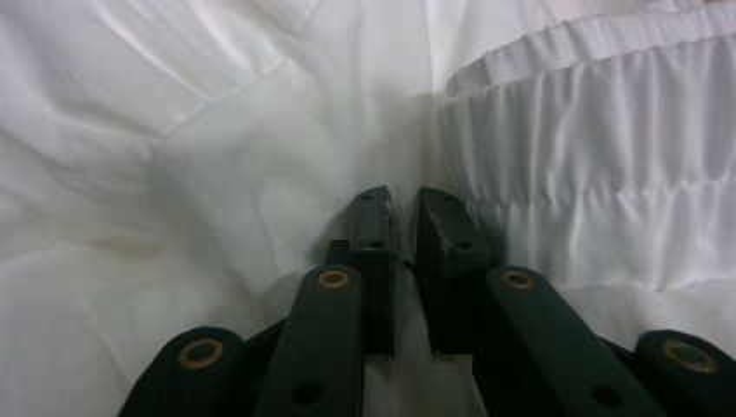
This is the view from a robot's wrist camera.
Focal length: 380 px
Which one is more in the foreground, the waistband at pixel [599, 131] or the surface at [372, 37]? the waistband at pixel [599, 131]
